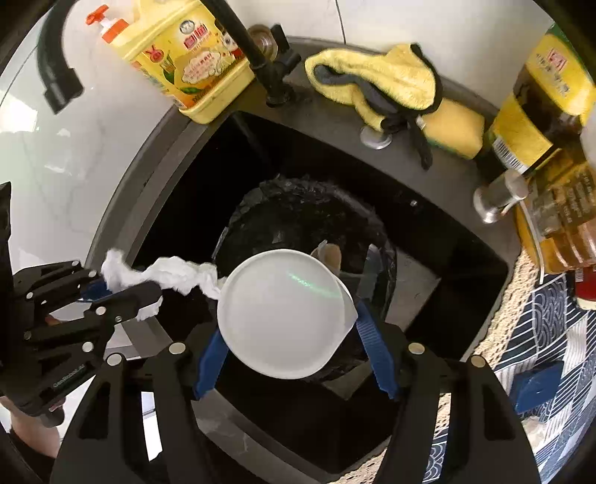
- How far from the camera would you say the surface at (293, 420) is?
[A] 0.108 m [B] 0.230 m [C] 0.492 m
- B
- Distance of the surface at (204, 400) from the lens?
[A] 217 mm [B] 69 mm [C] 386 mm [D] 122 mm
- A
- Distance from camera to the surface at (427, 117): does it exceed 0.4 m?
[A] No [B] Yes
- A
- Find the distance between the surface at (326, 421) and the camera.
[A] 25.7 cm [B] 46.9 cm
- A
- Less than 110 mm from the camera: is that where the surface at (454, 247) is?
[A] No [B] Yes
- A
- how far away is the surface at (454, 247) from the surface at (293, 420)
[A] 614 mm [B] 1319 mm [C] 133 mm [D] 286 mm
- D
